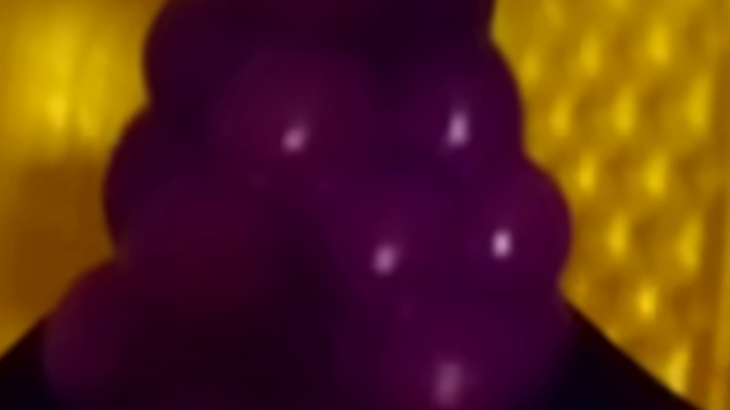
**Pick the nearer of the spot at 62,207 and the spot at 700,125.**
the spot at 700,125

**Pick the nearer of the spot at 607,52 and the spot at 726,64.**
the spot at 726,64

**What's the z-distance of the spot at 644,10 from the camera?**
0.197 m

